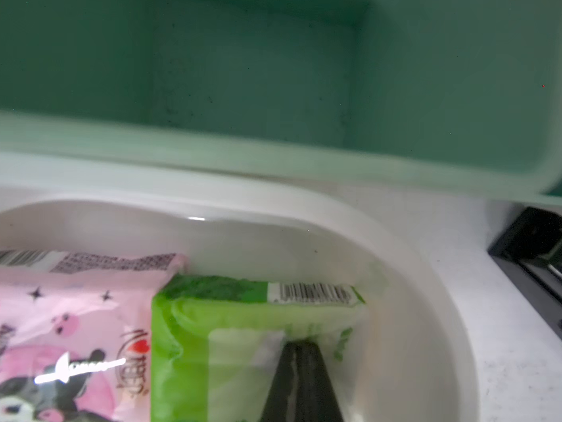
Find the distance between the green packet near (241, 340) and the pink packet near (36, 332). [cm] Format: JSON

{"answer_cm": 6.6}

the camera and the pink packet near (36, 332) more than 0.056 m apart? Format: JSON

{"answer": true}

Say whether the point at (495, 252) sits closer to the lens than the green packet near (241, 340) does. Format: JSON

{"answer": false}

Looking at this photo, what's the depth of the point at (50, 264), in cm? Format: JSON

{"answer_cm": 10.1}

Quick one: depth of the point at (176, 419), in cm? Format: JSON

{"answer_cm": 8.6}

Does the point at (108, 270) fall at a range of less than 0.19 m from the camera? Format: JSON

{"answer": true}

